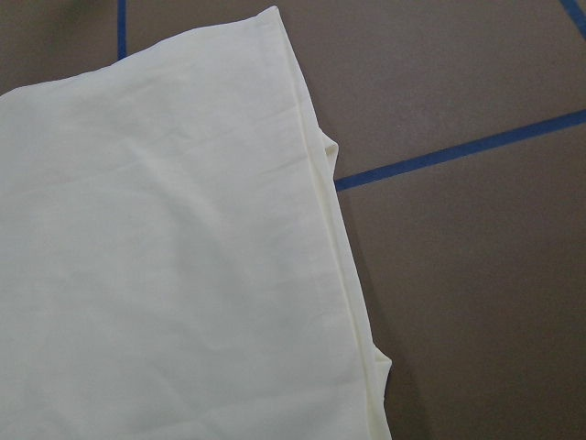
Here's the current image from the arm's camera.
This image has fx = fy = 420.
From the lens, the spot at (85, 332) is about 32 cm away.
Along the camera's viewing axis, the spot at (396, 148) is 32 cm out.
The spot at (321, 73) appears at a camera distance of 37 cm.
From the viewpoint of this photo, the spot at (269, 345) is 29 cm away.
The spot at (255, 149) is at a depth of 36 cm.
